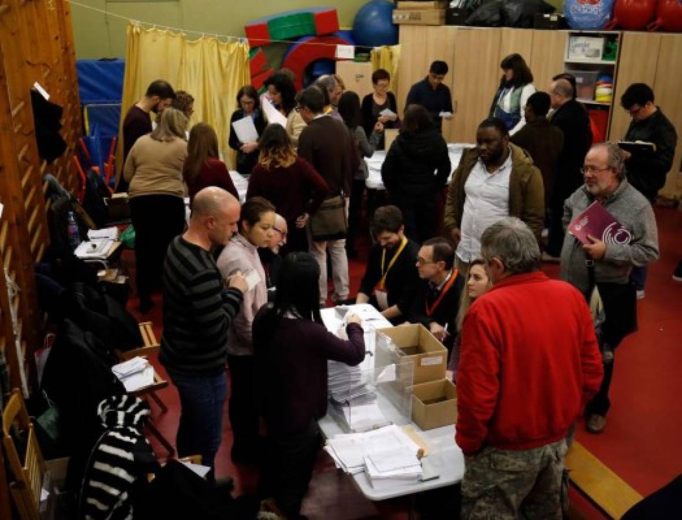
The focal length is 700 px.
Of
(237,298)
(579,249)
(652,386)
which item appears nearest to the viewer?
(237,298)

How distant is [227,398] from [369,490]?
2141 mm

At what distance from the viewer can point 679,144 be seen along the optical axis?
27.3 feet

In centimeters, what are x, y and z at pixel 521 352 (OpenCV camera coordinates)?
(62, 32, 240)

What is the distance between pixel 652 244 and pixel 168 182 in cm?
346

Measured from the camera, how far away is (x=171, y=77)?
8.16m

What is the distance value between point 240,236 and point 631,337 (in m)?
3.38

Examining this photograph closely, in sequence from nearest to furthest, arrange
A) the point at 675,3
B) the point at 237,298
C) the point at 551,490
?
1. the point at 551,490
2. the point at 237,298
3. the point at 675,3

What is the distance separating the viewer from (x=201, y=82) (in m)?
8.15

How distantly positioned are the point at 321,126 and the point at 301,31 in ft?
16.9

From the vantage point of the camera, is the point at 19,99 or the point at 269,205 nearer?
the point at 269,205

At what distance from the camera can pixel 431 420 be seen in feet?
9.68

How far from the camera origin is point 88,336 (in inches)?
145

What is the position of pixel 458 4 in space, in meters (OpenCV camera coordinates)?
(1.62, -3.50, 9.55)

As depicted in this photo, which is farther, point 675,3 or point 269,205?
point 675,3

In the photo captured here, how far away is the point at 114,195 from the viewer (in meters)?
6.95

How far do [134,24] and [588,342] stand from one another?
726cm

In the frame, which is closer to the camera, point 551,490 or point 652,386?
point 551,490

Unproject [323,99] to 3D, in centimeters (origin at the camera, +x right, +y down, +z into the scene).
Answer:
(-13, -120, 519)

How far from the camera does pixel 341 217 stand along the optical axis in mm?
5285

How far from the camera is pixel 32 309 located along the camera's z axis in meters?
4.42

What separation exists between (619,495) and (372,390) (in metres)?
1.30

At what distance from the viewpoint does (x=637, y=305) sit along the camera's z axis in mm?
5926
